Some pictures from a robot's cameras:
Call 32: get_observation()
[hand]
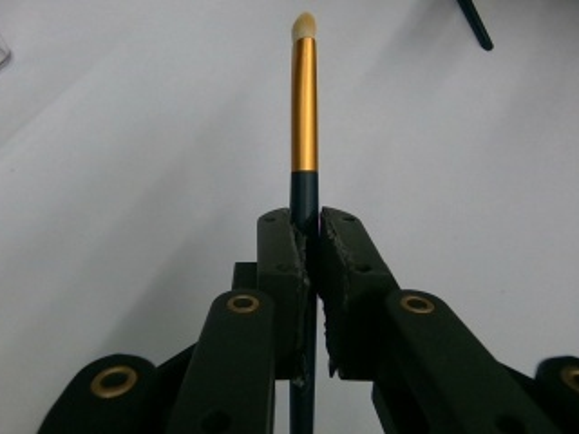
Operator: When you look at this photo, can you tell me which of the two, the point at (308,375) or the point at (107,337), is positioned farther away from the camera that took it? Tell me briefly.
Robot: Probably the point at (107,337).
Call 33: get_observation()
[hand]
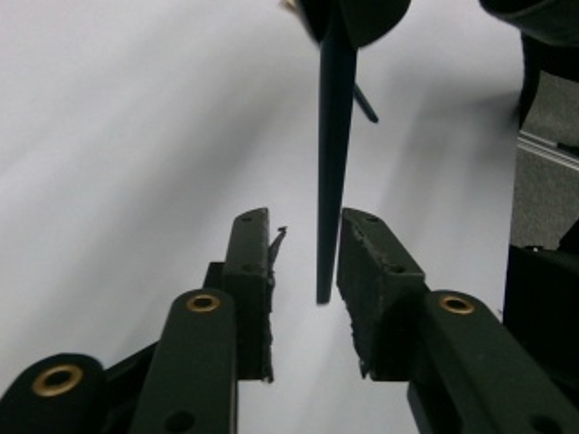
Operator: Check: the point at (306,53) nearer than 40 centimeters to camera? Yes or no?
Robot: yes
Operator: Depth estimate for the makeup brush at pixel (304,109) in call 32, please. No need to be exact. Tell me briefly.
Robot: About 9 centimeters.
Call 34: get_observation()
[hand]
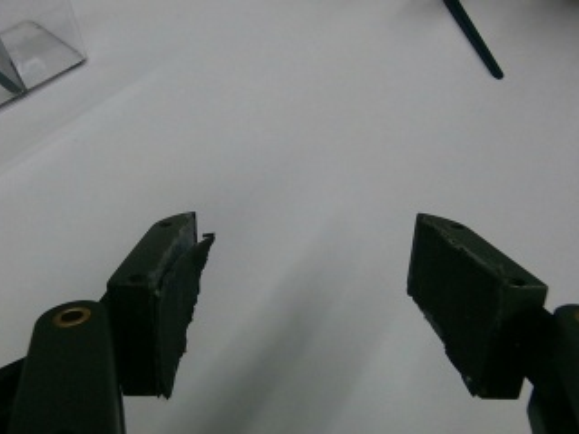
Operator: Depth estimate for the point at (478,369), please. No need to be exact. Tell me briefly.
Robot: The camera is 8 centimeters from the point at (478,369).
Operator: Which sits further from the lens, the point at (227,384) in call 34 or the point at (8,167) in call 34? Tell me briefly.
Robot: The point at (8,167) in call 34, it's more distant.
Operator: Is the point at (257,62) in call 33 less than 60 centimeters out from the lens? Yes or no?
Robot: yes
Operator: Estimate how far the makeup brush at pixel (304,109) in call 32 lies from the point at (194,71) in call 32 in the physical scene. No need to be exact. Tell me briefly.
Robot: I'd say 14 centimeters.
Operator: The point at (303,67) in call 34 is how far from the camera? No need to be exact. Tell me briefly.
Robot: Its depth is about 25 centimeters.
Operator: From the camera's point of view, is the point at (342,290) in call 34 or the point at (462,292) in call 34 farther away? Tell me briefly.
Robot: The point at (342,290) in call 34 lies farther out.
